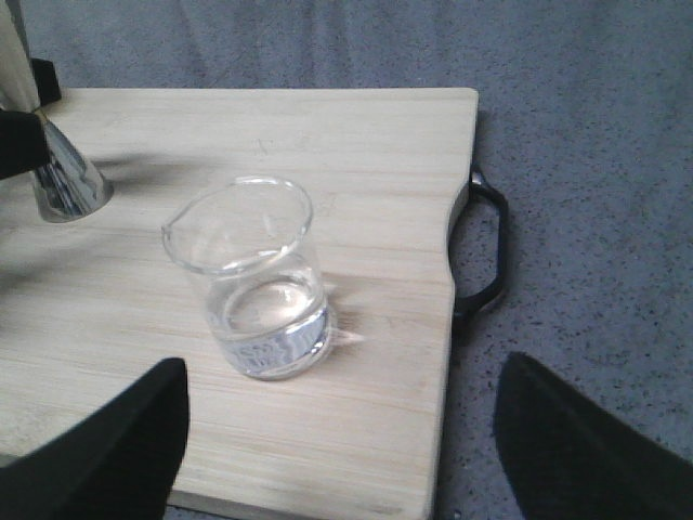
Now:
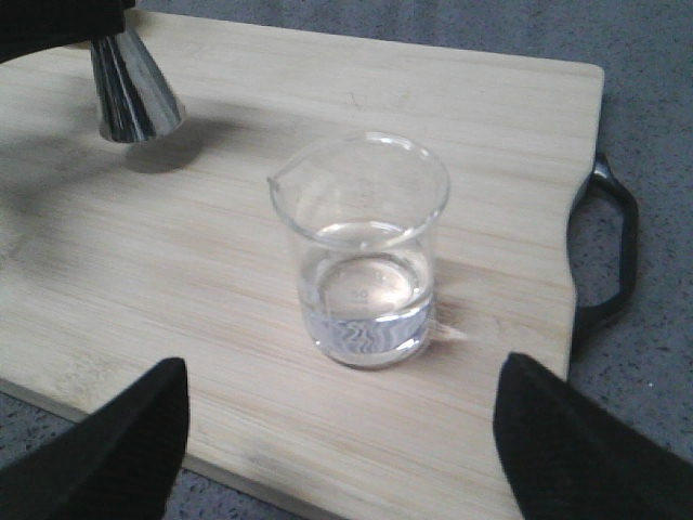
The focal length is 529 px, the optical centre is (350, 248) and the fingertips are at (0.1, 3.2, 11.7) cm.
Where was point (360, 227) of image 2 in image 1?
[251, 257]
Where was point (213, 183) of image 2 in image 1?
[136, 239]
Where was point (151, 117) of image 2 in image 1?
[81, 198]
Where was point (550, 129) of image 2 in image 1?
[432, 149]
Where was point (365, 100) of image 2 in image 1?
[271, 144]
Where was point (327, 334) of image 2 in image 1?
[238, 354]
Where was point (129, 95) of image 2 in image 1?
[60, 183]
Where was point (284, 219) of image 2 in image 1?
[177, 262]
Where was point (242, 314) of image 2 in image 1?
[165, 351]
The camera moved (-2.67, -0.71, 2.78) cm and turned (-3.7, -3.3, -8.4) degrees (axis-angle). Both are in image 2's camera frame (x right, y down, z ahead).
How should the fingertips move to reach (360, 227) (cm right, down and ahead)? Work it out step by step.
Match in image 1: (251, 257)
Lens distortion: small
Without the rotation = (251, 257) rotated by (3.7, 3.3, 8.4) degrees = (284, 211)
Shift in x = 284 - 360 = -76 px
Pixels from centre = 284 - 350 = -66 px
Depth = (focal length * move right - pixels from centre * move ahead) / shift = (529 * (-2.67) - (-66) * 2.78) / (-76) = (-1412.43 - (-183.48)) / (-76) = -1228.95 / (-76) = 16.2 cm
Right of the camera = (x - centre x) * depth / focal length = (360 - 350) * 16.2 / 529 = 0.3 cm
Down from the camera = (y - centre y) * depth / focal length = (227 - 248) * 16.2 / 529 = -0.6 cm
Offset = (right, down, depth) - fingertips = (0.3, -0.6, 16.2) - (0.1, 3.2, 11.7) = (0.2, -3.8, 4.5) cm
Between the fingers? no
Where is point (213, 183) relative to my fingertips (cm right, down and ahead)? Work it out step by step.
Match in image 1: (136, 239)
Lens distortion: small
Without the rotation = (136, 239) rotated by (3.7, 3.3, 8.4) degrees = (176, 177)
Shift in x = 176 - 213 = -37 px
Pixels from centre = 176 - 350 = -174 px
Depth = (focal length * move right - pixels from centre * move ahead) / shift = (529 * (-2.67) - (-174) * 2.78) / (-37) = (-1412.43 - (-483.72)) / (-37) = -928.71 / (-37) = 25.1 cm
Right of the camera = (x - centre x) * depth / focal length = (213 - 350) * 25.1 / 529 = -6.5 cm
Down from the camera = (y - centre y) * depth / focal length = (183 - 248) * 25.1 / 529 = -3.1 cm
Offset = (right, down, depth) - fingertips = (-6.5, -3.1, 25.1) - (0.1, 3.2, 11.7) = (-6.6, -6.3, 13.4) cm
Between the fingers? no
